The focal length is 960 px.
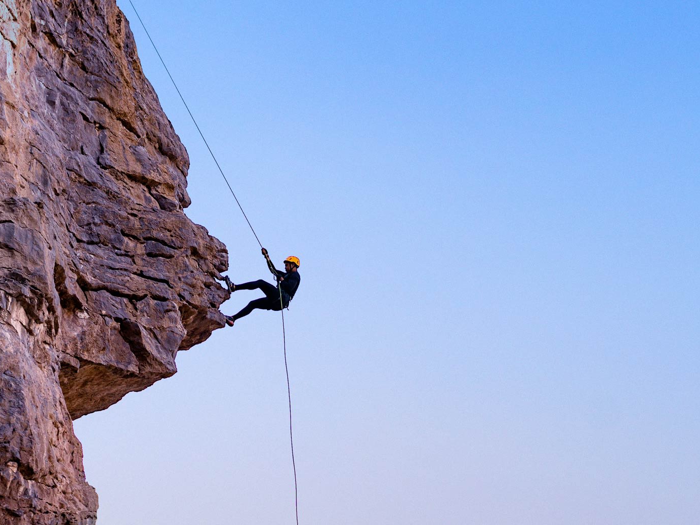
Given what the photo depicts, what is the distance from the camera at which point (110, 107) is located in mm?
14550

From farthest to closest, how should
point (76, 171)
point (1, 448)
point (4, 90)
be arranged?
1. point (76, 171)
2. point (4, 90)
3. point (1, 448)

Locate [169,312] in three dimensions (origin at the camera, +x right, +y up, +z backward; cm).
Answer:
(-262, -72, -1374)

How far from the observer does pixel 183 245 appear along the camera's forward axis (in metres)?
14.4

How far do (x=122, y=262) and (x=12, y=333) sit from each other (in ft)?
12.7

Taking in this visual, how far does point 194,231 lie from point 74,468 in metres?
4.91

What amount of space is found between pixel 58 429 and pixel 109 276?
3.17m

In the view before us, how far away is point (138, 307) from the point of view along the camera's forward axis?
1332 cm

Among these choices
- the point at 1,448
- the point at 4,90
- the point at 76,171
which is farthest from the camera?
the point at 76,171

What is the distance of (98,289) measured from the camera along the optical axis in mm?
12897

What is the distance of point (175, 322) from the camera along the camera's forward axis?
1381 centimetres

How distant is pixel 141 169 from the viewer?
48.4 ft

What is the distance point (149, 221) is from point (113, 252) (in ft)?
2.99

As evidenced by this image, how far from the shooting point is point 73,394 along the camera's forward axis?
13335mm

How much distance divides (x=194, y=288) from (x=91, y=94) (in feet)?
10.8

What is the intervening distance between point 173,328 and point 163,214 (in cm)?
185

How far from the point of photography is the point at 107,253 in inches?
524

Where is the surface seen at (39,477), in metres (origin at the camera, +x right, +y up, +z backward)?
(-3.13, -2.15, -9.50)

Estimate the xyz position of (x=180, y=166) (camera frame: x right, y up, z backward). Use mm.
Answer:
(-2869, 1623, -16099)

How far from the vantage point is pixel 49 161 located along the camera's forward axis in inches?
475

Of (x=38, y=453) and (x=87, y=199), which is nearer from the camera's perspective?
(x=38, y=453)

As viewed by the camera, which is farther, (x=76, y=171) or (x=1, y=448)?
(x=76, y=171)
